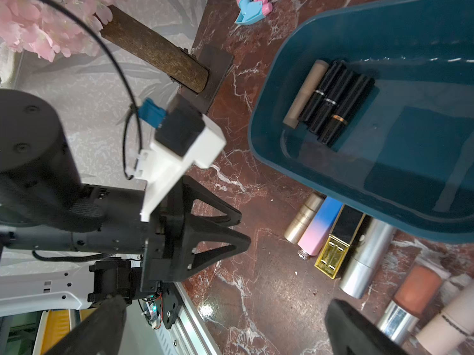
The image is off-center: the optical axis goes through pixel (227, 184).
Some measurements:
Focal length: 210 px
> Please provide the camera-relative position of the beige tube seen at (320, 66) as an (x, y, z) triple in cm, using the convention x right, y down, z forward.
(12.5, -14.3, 27.4)
